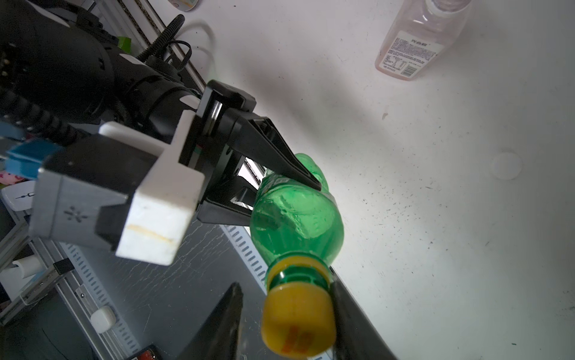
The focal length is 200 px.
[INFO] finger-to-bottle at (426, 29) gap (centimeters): 26.6
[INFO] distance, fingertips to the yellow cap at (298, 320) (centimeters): 2.4
